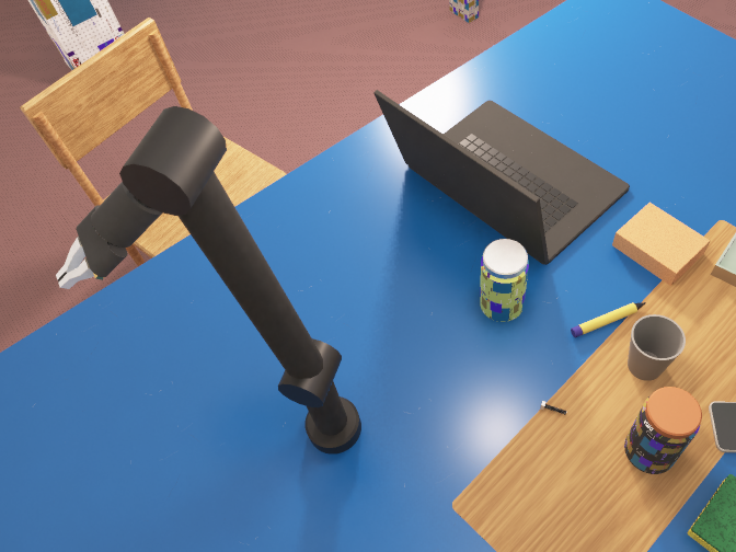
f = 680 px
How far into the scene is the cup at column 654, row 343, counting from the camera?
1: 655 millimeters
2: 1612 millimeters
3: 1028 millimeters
3: 1028 millimeters

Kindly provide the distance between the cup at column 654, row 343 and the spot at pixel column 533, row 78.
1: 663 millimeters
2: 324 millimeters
1: 663 millimeters

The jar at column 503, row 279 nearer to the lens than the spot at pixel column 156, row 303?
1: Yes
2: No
1: Yes

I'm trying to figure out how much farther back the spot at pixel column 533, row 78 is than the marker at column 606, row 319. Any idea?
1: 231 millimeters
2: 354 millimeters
2: 354 millimeters

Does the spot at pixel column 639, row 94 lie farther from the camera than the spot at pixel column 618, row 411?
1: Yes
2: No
1: Yes

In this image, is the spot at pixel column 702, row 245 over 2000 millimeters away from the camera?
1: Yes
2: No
2: No

